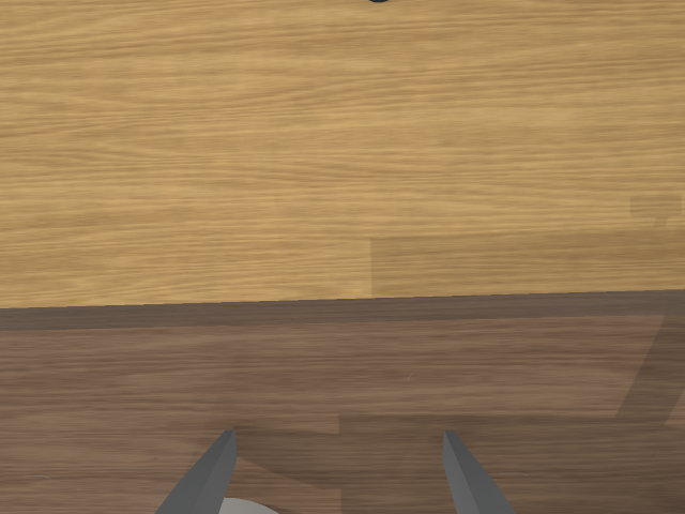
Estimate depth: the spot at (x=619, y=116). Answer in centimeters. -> 83.2 centimetres.
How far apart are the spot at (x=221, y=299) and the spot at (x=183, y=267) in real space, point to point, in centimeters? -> 12.0 centimetres.
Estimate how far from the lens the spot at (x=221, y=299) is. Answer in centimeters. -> 96.7 centimetres.
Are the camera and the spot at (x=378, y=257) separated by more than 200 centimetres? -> No.
